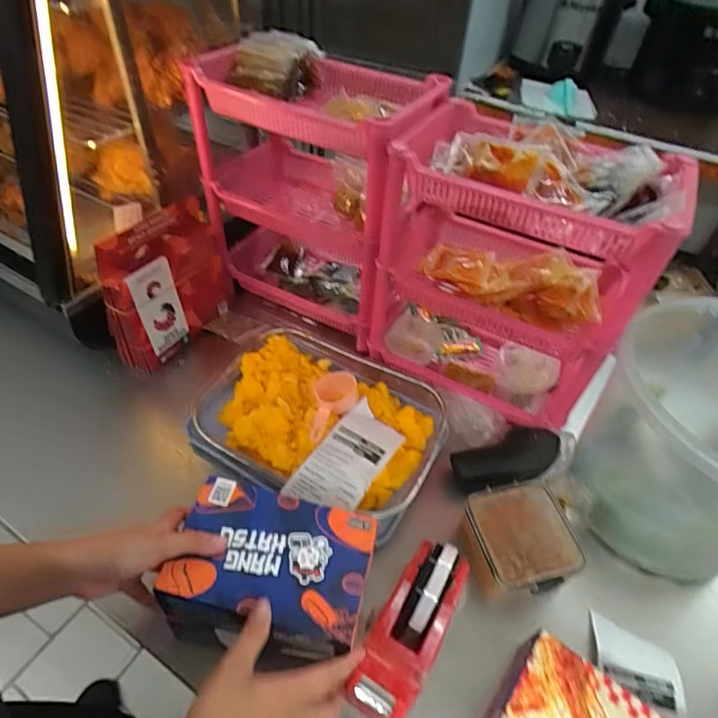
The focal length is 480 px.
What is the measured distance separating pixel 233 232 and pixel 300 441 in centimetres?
40.3

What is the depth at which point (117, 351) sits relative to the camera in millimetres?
678

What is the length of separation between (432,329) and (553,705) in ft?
1.65

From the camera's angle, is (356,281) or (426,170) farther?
(356,281)

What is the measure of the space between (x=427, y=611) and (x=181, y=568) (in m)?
0.22

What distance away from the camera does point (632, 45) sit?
73.17 inches

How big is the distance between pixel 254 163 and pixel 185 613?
2.280 ft

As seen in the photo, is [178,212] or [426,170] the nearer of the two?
[426,170]

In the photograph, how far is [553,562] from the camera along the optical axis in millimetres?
487

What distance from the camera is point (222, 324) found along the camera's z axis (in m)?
0.77

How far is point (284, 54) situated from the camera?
2.201 ft

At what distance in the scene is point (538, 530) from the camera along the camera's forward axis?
0.51m

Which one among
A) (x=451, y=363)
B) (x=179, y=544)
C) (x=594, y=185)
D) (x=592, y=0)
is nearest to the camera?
(x=179, y=544)

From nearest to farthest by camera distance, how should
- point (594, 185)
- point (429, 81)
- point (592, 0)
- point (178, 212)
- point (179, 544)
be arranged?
point (179, 544)
point (594, 185)
point (429, 81)
point (178, 212)
point (592, 0)

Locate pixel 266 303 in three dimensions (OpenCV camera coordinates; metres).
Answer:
(-0.158, -0.095, 0.816)

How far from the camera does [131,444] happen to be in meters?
0.85

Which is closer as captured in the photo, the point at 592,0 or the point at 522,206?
the point at 522,206

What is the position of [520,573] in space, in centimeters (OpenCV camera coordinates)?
(16.2, 21.5, 47.9)

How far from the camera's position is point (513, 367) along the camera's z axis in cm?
71.5

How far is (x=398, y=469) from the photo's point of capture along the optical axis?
581mm

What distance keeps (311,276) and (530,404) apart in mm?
424

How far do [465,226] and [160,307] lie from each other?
459 millimetres

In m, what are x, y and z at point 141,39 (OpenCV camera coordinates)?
(-0.296, -0.435, 0.650)
